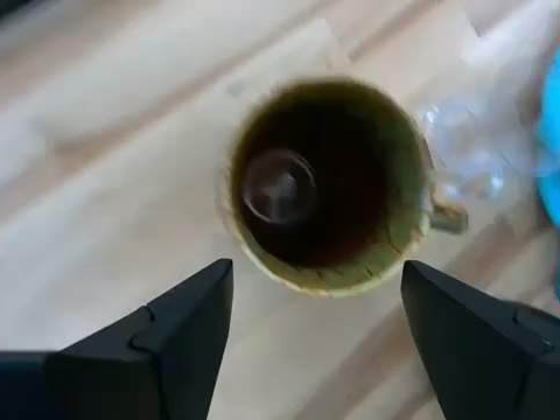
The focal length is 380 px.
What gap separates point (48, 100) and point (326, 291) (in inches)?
9.07

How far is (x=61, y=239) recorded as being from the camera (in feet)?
0.883

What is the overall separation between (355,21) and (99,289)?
0.941ft

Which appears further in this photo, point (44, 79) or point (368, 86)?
point (44, 79)

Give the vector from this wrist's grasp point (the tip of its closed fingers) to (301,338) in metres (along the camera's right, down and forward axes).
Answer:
(0.004, 0.085, 0.197)

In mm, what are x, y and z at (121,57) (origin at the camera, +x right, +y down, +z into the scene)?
(-113, -108, 272)

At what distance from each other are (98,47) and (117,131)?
0.192 ft

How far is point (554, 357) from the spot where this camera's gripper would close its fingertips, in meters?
0.062

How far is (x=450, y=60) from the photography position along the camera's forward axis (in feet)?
1.063

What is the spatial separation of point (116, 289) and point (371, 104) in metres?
0.219

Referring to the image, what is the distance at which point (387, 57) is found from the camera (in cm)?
31.2

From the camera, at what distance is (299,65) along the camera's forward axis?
29.8 cm

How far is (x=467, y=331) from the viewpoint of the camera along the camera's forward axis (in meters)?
0.071

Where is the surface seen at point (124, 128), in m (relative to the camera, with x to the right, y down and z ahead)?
(-0.112, -0.058, 0.274)

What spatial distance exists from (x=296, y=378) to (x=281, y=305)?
0.064 meters

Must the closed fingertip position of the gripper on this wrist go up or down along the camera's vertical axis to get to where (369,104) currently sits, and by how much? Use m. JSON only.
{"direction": "up", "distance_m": 0.072}

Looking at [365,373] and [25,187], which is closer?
[25,187]

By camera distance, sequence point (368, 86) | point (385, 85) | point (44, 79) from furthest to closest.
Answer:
point (385, 85), point (44, 79), point (368, 86)

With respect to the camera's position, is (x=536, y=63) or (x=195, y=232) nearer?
(x=195, y=232)

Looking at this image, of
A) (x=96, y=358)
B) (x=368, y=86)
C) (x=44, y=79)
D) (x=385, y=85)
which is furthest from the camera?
(x=385, y=85)

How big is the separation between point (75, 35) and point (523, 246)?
1.341ft

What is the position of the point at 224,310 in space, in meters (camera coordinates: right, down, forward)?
(-0.014, 0.025, 0.095)

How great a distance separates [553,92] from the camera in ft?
1.052

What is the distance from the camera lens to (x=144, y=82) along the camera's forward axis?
276mm

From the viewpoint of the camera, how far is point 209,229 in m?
0.289

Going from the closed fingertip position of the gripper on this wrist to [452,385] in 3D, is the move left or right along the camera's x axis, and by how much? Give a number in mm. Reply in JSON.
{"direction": "right", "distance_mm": 23}

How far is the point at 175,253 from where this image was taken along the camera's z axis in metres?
0.285
